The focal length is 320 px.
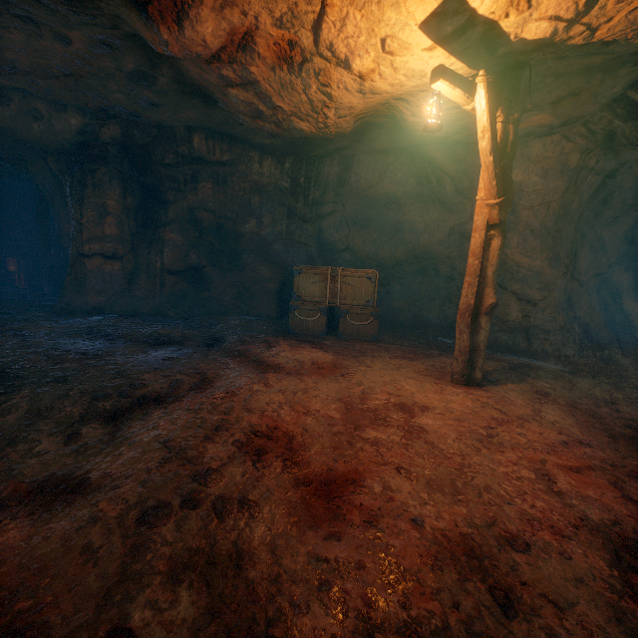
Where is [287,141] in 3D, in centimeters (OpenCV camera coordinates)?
(-86, -487, 873)

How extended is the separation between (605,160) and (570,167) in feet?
2.96

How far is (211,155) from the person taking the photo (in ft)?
29.1

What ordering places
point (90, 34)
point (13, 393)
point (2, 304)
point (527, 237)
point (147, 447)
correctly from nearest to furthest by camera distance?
point (147, 447) → point (13, 393) → point (90, 34) → point (527, 237) → point (2, 304)

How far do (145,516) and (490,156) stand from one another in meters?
5.34

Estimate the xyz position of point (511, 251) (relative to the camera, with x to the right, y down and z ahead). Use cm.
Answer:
(485, -169, 802)

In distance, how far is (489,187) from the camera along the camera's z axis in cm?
448

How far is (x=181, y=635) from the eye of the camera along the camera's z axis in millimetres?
1450

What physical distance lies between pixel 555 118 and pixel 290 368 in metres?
6.82

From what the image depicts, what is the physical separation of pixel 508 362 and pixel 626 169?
6.64 metres

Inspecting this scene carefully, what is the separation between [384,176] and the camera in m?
9.99

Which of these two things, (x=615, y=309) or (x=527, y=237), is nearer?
(x=527, y=237)

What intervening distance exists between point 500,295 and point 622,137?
3.86 meters

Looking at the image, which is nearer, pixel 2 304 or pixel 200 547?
pixel 200 547

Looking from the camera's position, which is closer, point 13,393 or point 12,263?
point 13,393

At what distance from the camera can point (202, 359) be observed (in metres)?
5.68

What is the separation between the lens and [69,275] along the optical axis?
892 centimetres

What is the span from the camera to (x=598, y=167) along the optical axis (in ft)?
24.3

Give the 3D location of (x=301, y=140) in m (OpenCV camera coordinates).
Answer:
(-0.47, -4.83, 8.61)

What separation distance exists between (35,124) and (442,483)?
1093cm

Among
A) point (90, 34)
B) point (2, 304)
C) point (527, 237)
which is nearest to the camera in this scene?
point (90, 34)

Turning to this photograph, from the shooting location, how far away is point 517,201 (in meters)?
7.91

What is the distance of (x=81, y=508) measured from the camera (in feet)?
6.79
